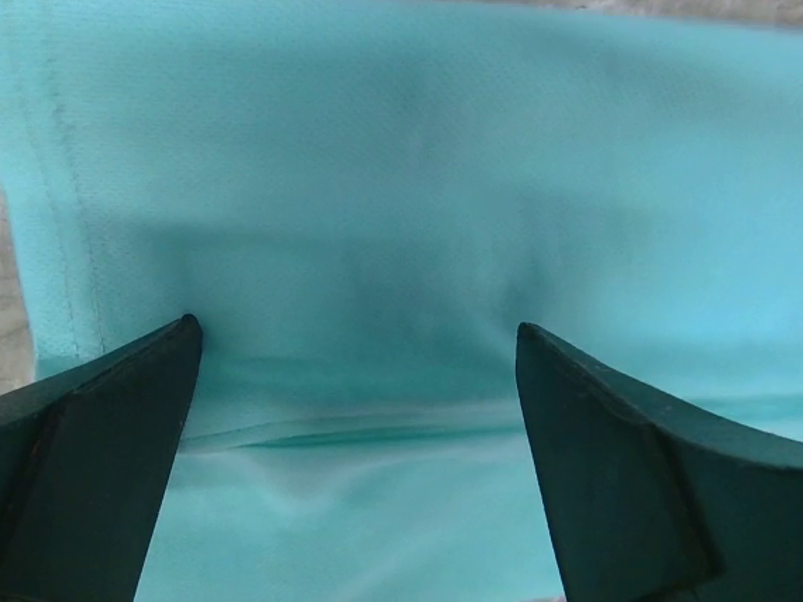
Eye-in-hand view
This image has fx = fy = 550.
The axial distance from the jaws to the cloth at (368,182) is 3 centimeters.
